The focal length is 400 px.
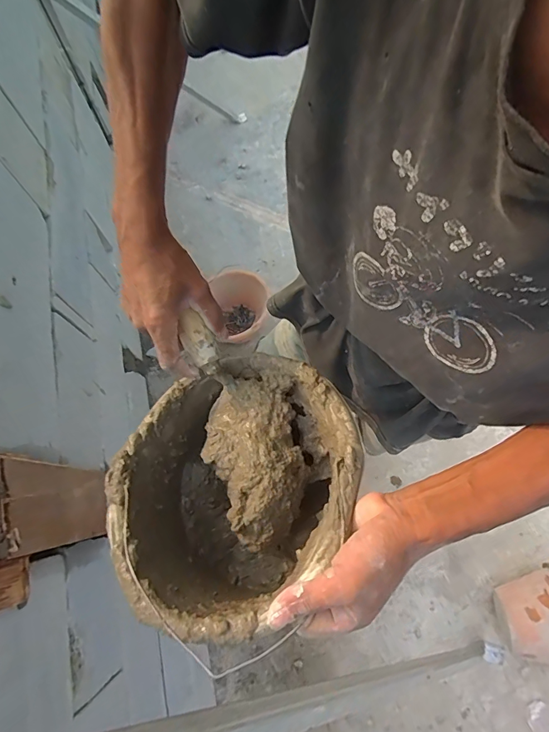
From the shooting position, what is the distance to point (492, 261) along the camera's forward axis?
0.704ft

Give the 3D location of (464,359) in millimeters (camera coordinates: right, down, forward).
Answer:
(145, -5, 307)

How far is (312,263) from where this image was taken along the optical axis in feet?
1.27

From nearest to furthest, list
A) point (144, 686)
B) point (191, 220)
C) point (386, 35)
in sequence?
point (386, 35) → point (144, 686) → point (191, 220)

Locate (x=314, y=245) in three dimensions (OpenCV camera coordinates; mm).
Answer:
(37, -110, 367)

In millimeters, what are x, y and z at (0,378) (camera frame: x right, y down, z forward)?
(-445, 20, 651)

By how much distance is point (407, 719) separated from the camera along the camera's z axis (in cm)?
123.7

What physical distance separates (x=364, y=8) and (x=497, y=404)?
0.916ft

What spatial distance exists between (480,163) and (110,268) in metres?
1.35

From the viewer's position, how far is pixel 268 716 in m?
0.43

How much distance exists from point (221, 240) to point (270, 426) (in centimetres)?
145.4

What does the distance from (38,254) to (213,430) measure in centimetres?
70.3

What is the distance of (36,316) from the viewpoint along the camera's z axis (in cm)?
80.2

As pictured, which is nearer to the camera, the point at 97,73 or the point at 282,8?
the point at 282,8

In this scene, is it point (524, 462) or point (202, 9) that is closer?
point (202, 9)

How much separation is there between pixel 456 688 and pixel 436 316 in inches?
57.33

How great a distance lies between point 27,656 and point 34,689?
5.3 cm

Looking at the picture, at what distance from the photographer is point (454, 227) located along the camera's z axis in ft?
0.74

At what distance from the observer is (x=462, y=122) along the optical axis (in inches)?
7.49

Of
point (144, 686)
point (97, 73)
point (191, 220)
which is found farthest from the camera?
point (97, 73)

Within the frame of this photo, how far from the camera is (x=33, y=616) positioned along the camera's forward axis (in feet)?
1.98

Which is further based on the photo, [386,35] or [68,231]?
[68,231]

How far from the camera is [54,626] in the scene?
0.66 m
